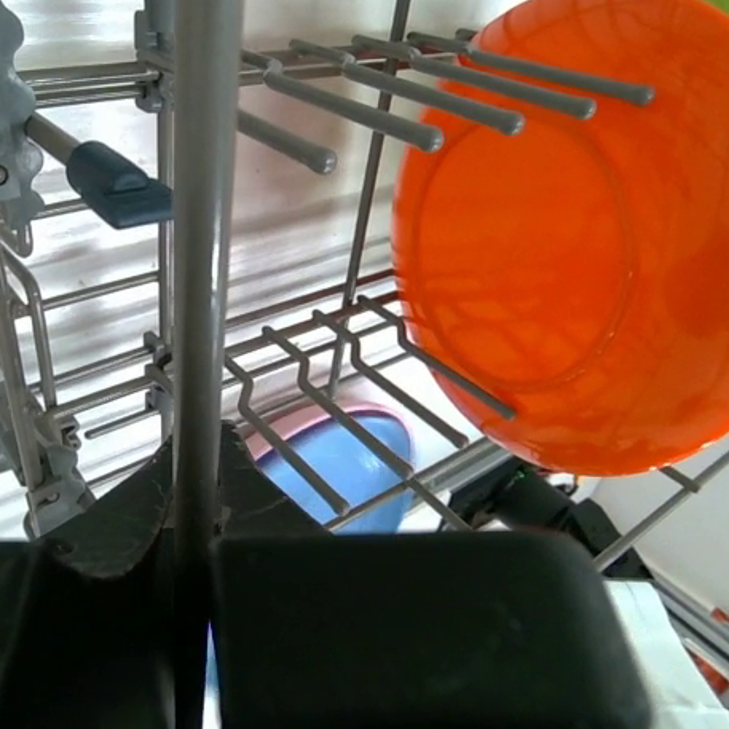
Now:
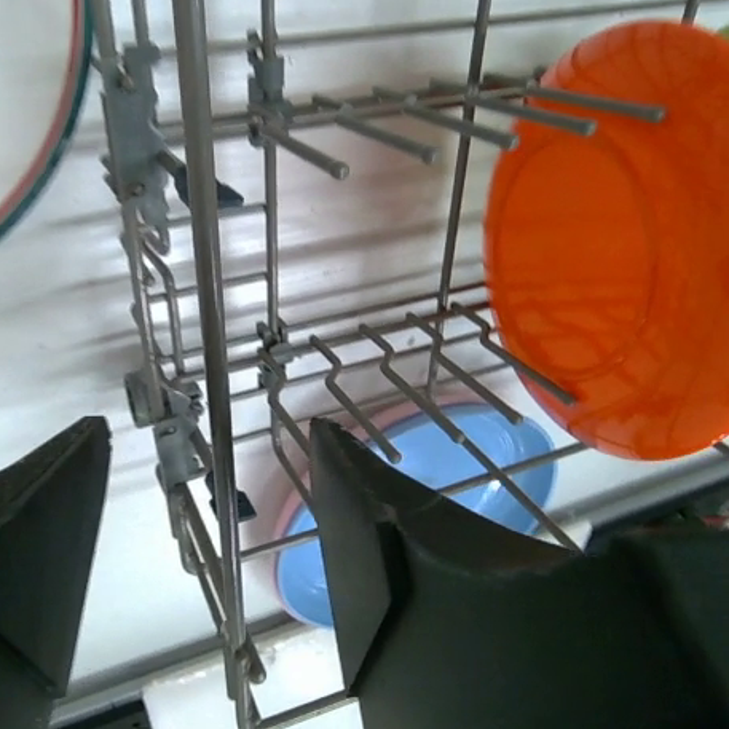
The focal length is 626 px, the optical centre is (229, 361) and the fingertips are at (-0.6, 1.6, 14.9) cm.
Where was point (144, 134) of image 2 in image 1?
[3, 89]
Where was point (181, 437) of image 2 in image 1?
[65, 504]
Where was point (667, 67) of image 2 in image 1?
[619, 36]
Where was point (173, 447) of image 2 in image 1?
[55, 515]
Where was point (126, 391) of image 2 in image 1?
out of view
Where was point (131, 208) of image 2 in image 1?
out of view
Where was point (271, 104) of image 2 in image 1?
[168, 53]
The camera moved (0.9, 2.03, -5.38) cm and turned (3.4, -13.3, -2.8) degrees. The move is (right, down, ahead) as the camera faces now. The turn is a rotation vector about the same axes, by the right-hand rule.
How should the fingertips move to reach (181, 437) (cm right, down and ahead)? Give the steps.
Match in image 1: (65, 504)
Lens distortion: small
Without the rotation = (65, 504) rotated by (-3.4, 13.3, 2.8) degrees = (205, 534)
Disparity in y = 534 - 437 = 97 px
Pixels from centre = 534 - 361 = 173 px
Depth = (focal length * move down - pixels from centre * move ahead) / disparity = (626 * 2.03 - 173 * (-5.38)) / 97 = (1270.78 - (-930.74)) / 97 = 2201.52 / 97 = 22.7 cm
Right of the camera = (x - centre x) * depth / focal length = (181 - 229) * 22.7 / 626 = -1.7 cm
Down from the camera = (y - centre y) * depth / focal length = (437 - 361) * 22.7 / 626 = 2.8 cm
Offset = (right, down, depth) - fingertips = (-1.7, 2.8, 22.7) - (-0.6, 1.6, 14.9) = (-1.1, 1.2, 7.8) cm
Between the fingers? no
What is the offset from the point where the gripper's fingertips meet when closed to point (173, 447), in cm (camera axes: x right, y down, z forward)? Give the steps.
Match in image 1: (55, 515)
Lens distortion: small
Without the rotation = (55, 515) rotated by (-3.4, 13.3, 2.8) degrees = (195, 543)
Disparity in y = 543 - 447 = 96 px
Pixels from centre = 543 - 361 = 182 px
Depth = (focal length * move down - pixels from centre * move ahead) / disparity = (626 * 2.03 - 182 * (-5.38)) / 96 = (1270.78 - (-979.16)) / 96 = 2249.94 / 96 = 23.4 cm
Right of the camera = (x - centre x) * depth / focal length = (173 - 229) * 23.4 / 626 = -2.1 cm
Down from the camera = (y - centre y) * depth / focal length = (447 - 361) * 23.4 / 626 = 3.2 cm
Offset = (right, down, depth) - fingertips = (-2.1, 3.2, 23.4) - (-0.6, 1.6, 14.9) = (-1.5, 1.6, 8.5) cm
Between the fingers? no
